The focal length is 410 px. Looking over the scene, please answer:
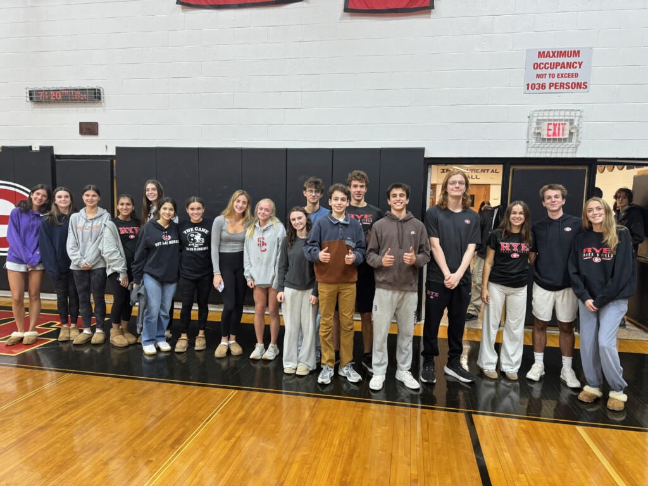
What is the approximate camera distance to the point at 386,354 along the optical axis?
3.38m

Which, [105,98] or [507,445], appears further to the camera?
[105,98]

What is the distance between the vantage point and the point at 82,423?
2.79 meters

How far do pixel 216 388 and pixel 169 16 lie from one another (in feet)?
15.7

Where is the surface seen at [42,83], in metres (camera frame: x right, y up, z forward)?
(-3.96, 2.24, 5.72)

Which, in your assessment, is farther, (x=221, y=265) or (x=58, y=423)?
(x=221, y=265)

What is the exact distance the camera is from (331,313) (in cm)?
336

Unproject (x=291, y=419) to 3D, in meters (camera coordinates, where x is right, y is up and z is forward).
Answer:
(-0.23, -1.24, 2.86)

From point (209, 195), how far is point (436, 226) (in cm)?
321

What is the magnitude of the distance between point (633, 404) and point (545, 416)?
848mm

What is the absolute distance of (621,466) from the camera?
242 centimetres

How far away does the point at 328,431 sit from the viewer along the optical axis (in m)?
2.71

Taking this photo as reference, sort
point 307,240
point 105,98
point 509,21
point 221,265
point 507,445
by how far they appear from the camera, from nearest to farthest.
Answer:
1. point 507,445
2. point 307,240
3. point 221,265
4. point 509,21
5. point 105,98

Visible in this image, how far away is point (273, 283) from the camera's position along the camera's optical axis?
3.69 metres

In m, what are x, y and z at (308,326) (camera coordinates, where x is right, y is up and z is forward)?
(-0.13, -0.71, 3.48)

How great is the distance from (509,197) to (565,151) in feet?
2.61

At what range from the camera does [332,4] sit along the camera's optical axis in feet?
16.5

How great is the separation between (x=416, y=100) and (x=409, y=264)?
2.62 m

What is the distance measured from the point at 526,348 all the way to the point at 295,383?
8.62 feet

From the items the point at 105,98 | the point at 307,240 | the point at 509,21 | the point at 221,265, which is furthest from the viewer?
the point at 105,98

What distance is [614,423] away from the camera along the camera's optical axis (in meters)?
2.91

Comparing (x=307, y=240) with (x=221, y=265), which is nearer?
(x=307, y=240)

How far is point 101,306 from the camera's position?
4.31 meters
